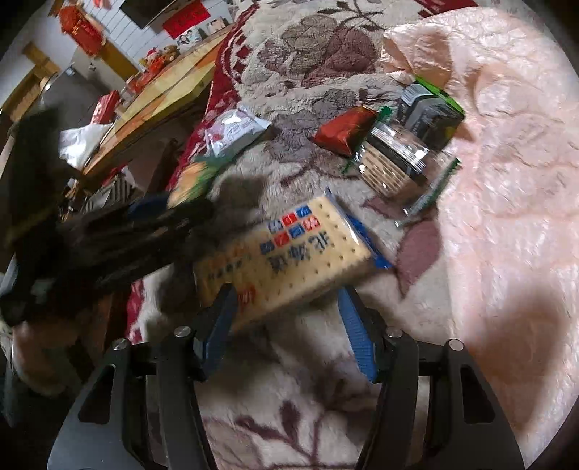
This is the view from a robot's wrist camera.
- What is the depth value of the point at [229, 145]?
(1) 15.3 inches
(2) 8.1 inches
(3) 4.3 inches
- 2
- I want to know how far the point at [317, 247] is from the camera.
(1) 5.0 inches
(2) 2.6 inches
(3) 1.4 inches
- 1
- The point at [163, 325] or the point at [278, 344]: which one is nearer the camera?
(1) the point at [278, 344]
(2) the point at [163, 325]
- 1
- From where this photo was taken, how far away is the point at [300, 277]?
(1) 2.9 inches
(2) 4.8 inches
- 2
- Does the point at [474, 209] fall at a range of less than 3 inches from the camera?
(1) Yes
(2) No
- 2
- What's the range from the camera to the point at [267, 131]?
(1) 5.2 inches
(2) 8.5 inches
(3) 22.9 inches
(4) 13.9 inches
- 2
